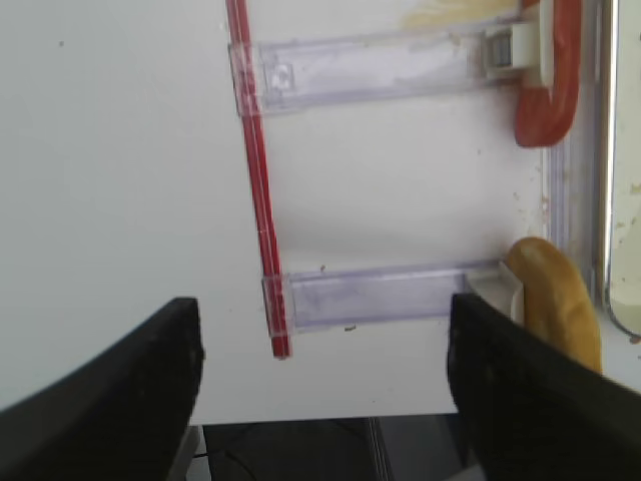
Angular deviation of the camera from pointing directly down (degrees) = 17
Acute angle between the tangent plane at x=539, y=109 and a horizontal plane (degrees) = 83
